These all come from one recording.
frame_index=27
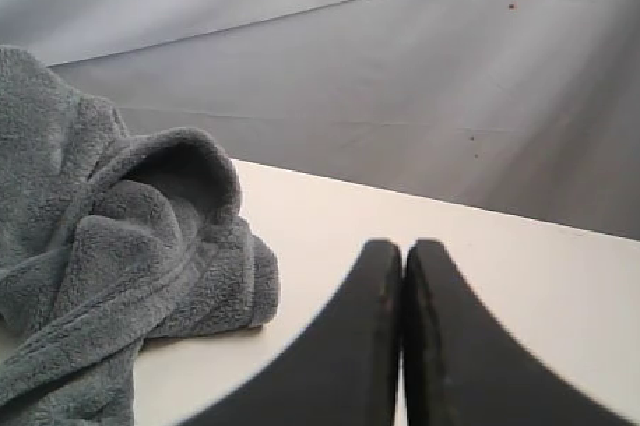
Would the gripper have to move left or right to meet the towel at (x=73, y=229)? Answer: left
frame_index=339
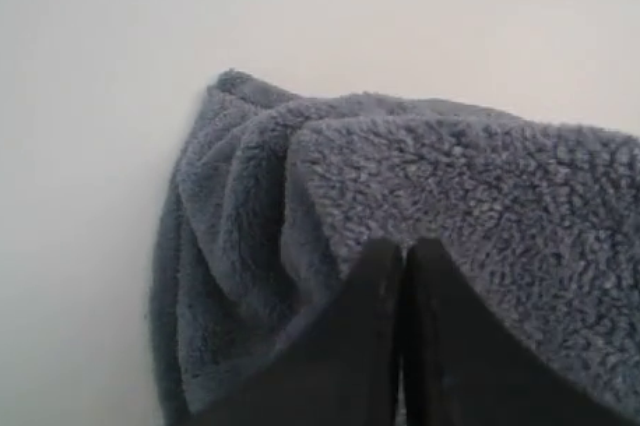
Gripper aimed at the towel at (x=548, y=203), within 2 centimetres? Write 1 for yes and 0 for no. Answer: 0
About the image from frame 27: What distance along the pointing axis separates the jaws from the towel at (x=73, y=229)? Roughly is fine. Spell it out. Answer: thirty centimetres
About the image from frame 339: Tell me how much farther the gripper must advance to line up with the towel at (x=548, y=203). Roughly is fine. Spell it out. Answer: three centimetres
